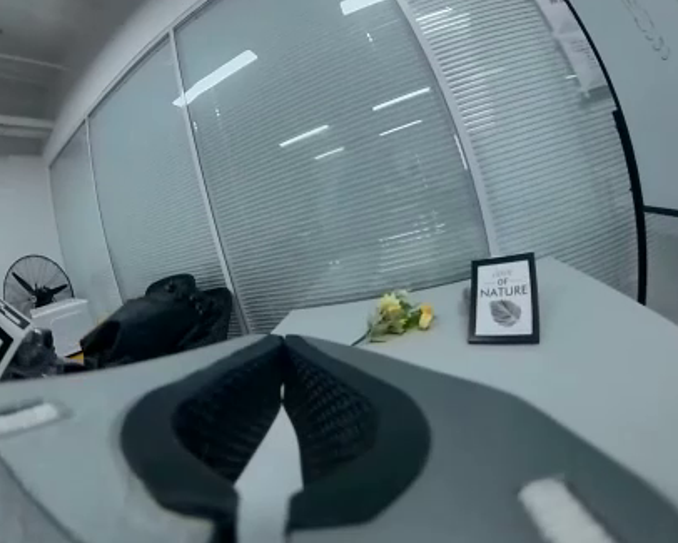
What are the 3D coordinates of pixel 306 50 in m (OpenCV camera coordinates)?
(-0.094, -0.879, 0.765)

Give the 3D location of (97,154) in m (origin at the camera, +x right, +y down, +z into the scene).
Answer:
(-1.718, -0.763, 1.150)

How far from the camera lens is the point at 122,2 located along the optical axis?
73.1 centimetres

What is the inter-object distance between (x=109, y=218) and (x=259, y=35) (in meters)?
1.544

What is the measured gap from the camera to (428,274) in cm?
95.7

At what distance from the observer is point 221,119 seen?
3.021 ft

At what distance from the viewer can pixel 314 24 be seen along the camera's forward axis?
2.361ft

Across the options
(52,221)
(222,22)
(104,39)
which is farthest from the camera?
(52,221)

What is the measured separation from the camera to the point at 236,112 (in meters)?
0.899

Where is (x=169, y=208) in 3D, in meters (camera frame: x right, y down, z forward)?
(-0.900, -0.309, 1.116)

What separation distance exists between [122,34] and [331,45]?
5.406ft

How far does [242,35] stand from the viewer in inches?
30.42

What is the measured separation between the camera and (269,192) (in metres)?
0.984

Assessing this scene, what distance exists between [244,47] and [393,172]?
0.891 meters

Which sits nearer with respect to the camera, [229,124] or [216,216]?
[229,124]

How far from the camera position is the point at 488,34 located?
0.634 m

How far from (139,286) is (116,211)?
54.1cm

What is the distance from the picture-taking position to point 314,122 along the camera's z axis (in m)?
0.859

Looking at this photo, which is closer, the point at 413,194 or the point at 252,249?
the point at 413,194

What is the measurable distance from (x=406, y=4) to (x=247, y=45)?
0.717 metres

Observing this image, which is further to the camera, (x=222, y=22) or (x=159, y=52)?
(x=159, y=52)

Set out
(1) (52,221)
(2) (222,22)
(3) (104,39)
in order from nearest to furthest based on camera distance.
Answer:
(2) (222,22)
(3) (104,39)
(1) (52,221)

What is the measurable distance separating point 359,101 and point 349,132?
5.06 inches
